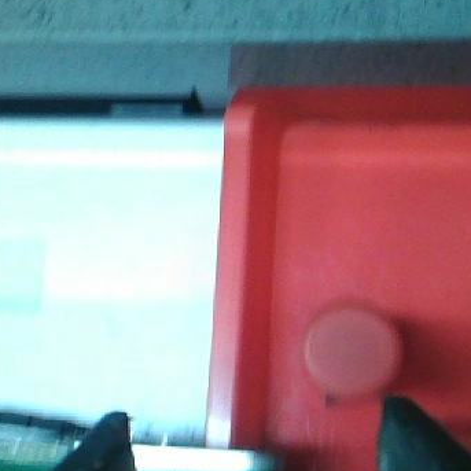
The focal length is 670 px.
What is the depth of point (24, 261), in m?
0.348
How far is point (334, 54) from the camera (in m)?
0.259
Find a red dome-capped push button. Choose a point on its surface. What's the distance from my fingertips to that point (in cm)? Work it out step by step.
Where the fingertips would meet: pixel (266, 458), depth ≈ 11.7 cm
Red dome-capped push button: pixel (353, 343), depth ≈ 24.4 cm
Forward = object depth - fingertip depth = 24.4 - 11.7 = 12.7 cm
Right of the fingertips ≈ 3.5 cm
Down from the fingertips ≈ -0.6 cm
Distance = √(forward² + right² + down²) = √(12.7² + 3.5² + (-0.6)²) = 13.2 cm
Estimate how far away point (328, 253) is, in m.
0.329
